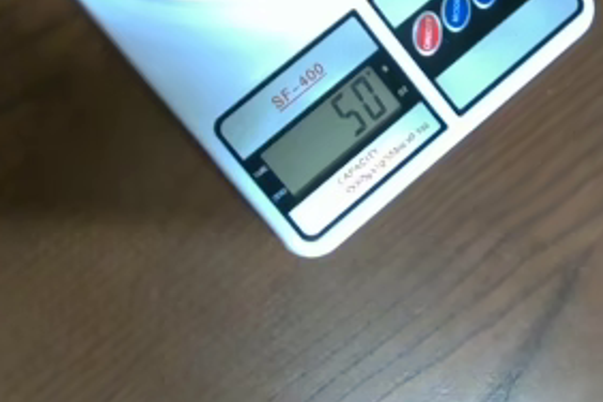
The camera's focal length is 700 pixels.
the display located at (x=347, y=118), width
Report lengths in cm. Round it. 2 cm
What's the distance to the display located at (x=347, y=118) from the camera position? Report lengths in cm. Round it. 25 cm
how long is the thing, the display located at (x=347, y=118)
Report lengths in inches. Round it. 2 in
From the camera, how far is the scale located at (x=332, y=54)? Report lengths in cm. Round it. 25 cm
